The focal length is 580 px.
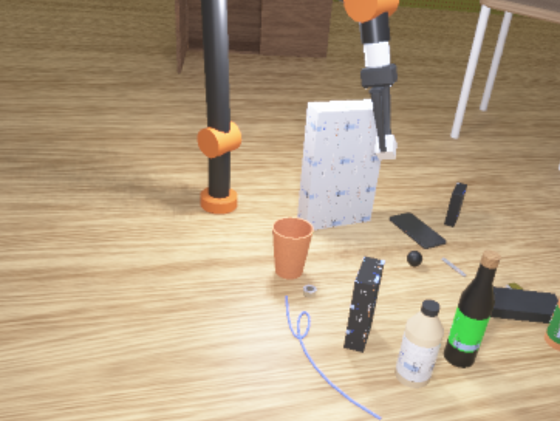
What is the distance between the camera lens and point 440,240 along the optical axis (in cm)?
137.9

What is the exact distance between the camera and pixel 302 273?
1.234 meters

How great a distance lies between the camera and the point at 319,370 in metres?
0.985

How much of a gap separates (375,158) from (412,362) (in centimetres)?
56.3

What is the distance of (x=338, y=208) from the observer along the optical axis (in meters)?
1.391

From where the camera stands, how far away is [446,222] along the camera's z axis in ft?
4.780

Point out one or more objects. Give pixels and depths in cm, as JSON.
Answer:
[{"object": "box", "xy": [339, 164], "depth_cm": 132.9}, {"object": "phone", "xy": [418, 231], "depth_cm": 141.0}]

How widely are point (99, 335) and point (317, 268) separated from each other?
457 millimetres

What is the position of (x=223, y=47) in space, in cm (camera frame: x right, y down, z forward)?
(-11.3, -33.7, 126.4)

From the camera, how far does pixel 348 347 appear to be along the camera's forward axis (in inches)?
40.91

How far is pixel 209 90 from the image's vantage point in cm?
130.3

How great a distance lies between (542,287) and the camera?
125.1 cm

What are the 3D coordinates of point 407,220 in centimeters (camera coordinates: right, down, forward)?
(32.3, 2.5, 145.3)

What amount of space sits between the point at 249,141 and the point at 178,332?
87.2 cm
